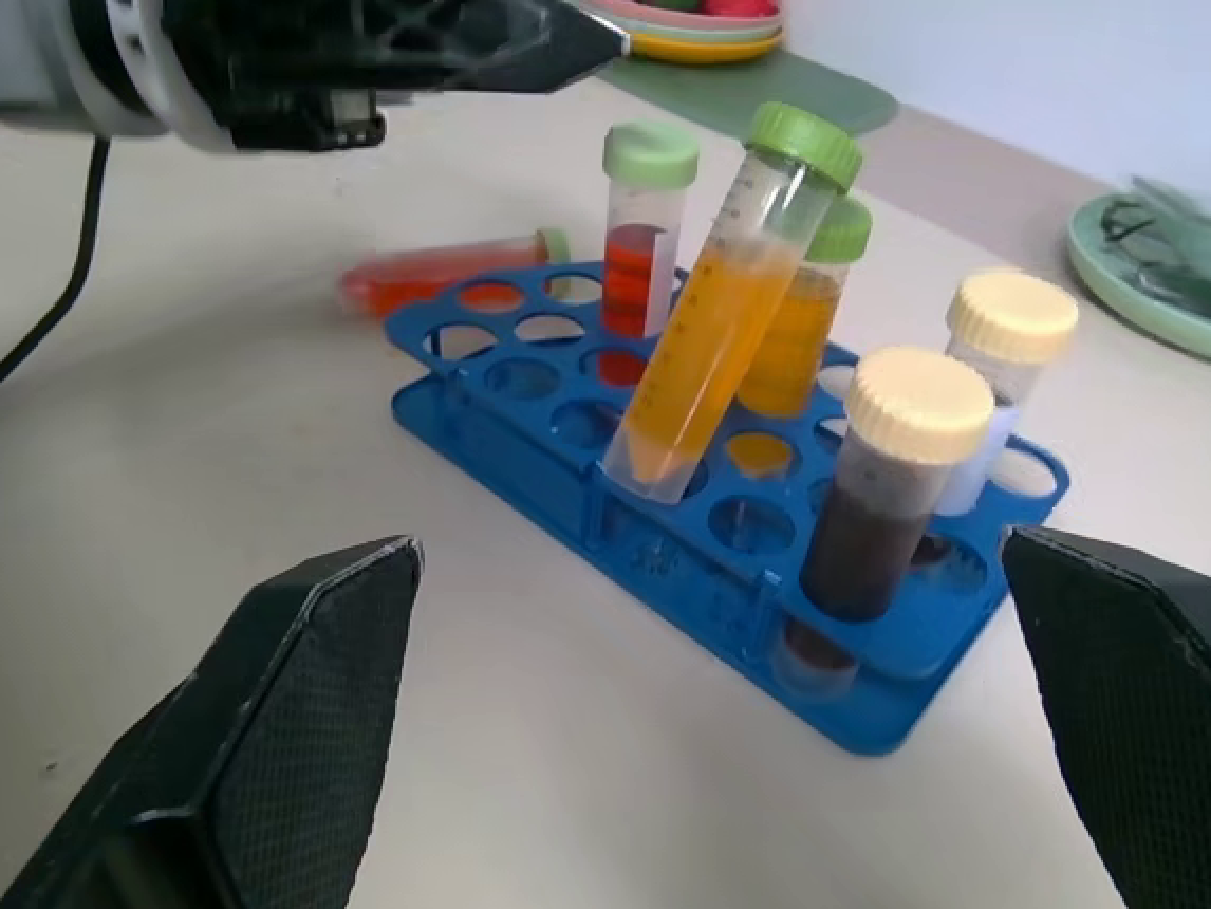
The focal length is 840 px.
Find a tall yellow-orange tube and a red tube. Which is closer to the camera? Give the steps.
Tall yellow-orange tube: pixel (715, 318), depth ≈ 24.2 cm
Red tube: pixel (637, 239), depth ≈ 30.8 cm
Depths: 24.2 < 30.8
Closer: tall yellow-orange tube
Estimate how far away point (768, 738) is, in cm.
25.6
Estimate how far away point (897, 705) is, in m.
0.266
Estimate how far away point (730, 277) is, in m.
0.239
